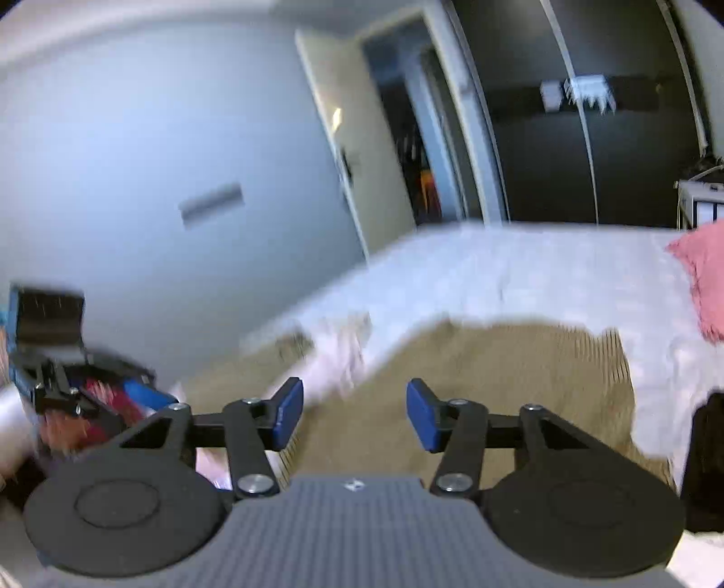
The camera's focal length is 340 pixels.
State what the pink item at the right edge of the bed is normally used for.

It looks like a pillow or cushion, which is normally used for resting the head or for support.

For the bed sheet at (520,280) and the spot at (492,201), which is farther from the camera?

spot at (492,201)

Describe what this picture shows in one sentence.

A gripper with black arms and blue-tipped fingers is held in front of a bed with a white sheet and a brown cloth on it, in a room with an open door and dark wardrobe panels, while another similar device is partly visible at the left.

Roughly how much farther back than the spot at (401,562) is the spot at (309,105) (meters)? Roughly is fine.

2.1

